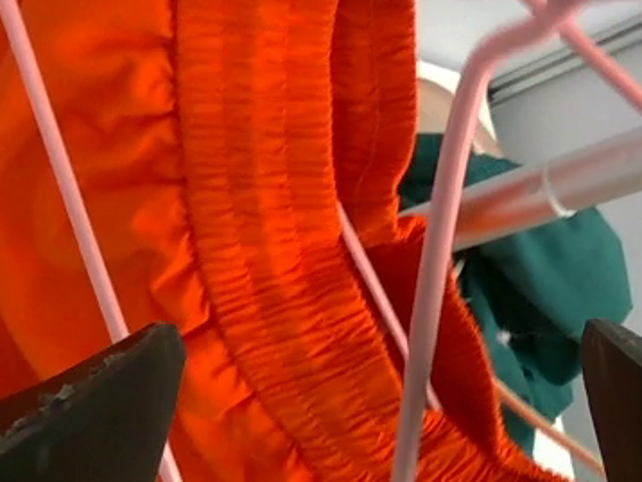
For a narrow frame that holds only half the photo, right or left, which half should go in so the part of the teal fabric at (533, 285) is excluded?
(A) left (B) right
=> (A)
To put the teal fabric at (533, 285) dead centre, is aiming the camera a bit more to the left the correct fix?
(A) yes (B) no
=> (B)
